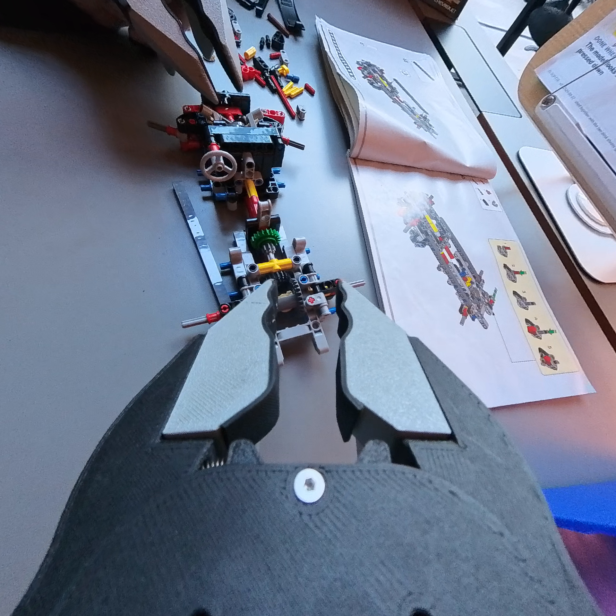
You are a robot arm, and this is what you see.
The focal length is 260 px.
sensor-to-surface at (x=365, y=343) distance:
0.09 meters
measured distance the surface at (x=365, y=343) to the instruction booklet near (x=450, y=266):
0.21 meters
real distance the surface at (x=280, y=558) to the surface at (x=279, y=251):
0.18 meters
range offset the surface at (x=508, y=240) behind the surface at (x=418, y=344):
0.20 meters
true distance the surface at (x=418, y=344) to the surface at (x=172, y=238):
0.19 meters
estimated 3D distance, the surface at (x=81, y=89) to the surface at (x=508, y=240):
0.44 meters
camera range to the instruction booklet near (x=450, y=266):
0.25 meters
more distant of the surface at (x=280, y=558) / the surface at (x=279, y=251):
the surface at (x=279, y=251)
